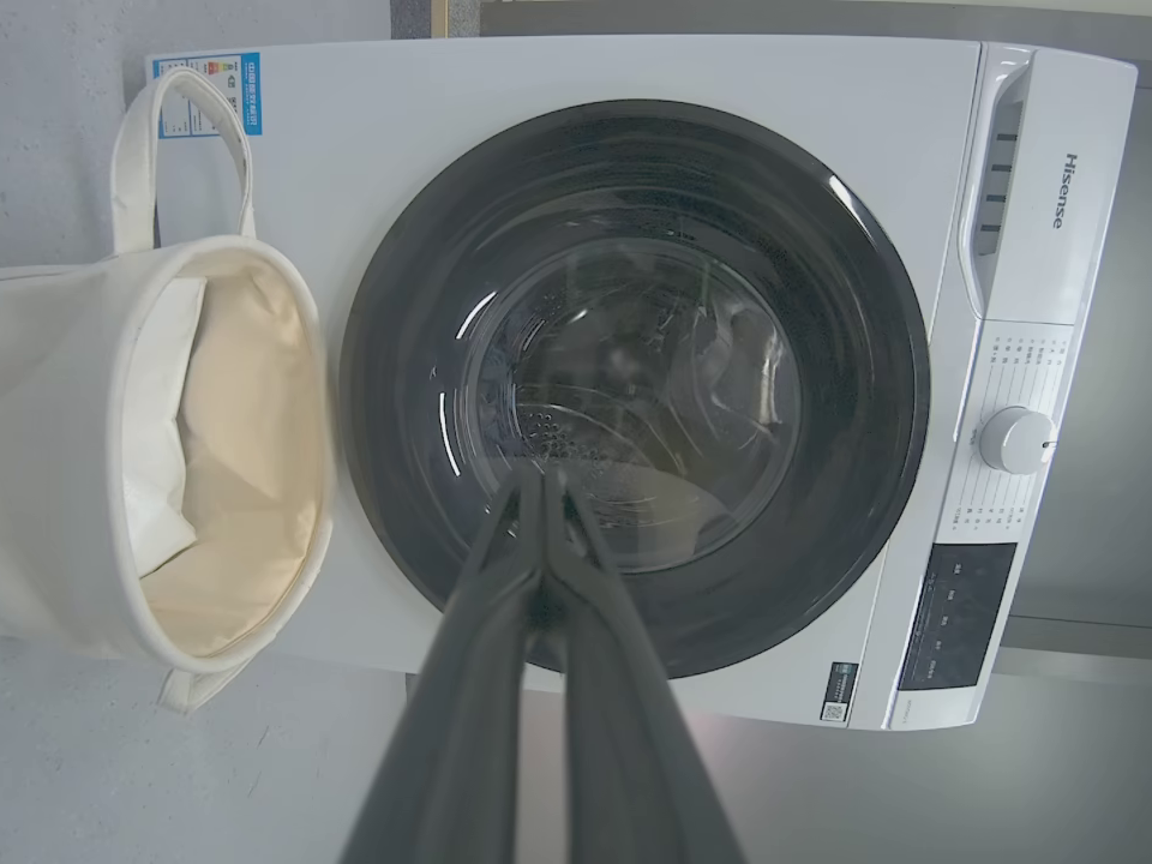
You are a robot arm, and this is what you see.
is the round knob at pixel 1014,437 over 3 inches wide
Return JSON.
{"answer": false}
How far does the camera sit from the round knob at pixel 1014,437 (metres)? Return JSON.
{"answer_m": 0.461}
